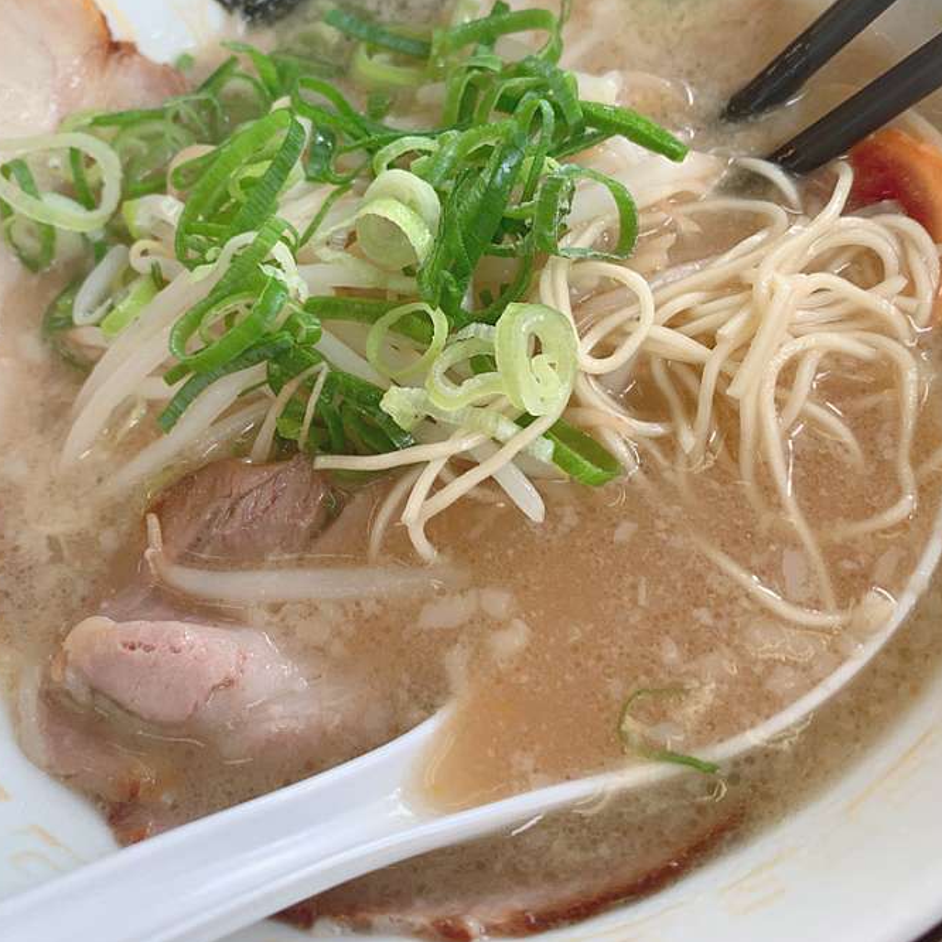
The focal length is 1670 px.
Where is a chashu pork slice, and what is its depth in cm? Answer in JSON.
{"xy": [200, 683], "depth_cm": 22.3}
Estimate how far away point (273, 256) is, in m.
0.237
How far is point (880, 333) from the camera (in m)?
0.248
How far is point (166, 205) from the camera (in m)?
0.260
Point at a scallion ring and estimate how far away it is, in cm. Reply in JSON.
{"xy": [54, 200], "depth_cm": 26.6}
